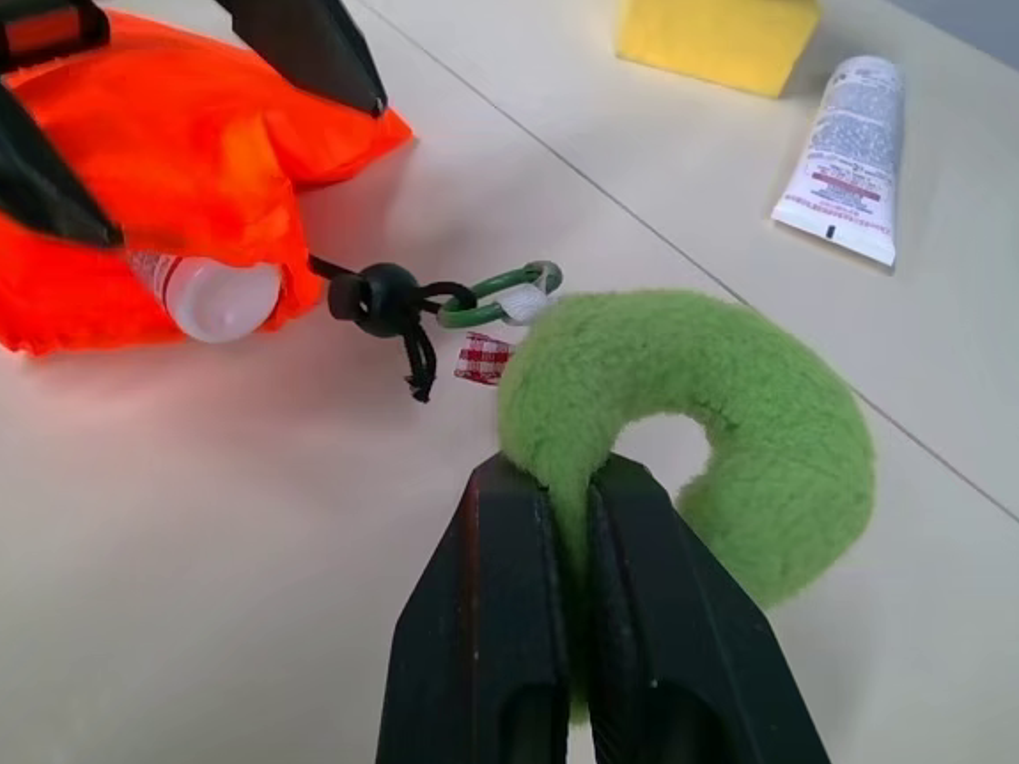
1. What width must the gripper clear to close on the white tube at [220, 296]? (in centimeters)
Approx. 3.3 centimeters.
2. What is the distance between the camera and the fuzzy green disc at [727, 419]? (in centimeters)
Approx. 9.2 centimeters.
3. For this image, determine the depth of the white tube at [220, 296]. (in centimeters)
Approx. 19.5 centimeters.
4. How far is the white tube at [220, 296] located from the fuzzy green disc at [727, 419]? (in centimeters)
Approx. 15.2 centimeters.
